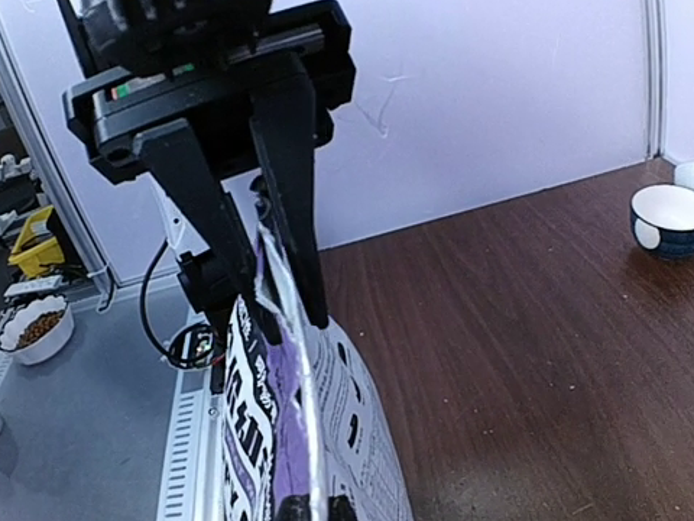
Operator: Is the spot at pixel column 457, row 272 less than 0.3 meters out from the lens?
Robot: no
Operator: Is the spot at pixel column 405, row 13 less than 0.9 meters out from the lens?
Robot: yes
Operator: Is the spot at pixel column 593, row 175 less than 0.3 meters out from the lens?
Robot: no
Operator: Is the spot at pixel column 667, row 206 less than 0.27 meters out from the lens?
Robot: no
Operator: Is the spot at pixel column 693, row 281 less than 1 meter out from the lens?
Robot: yes
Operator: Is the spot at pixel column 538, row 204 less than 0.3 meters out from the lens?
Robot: no
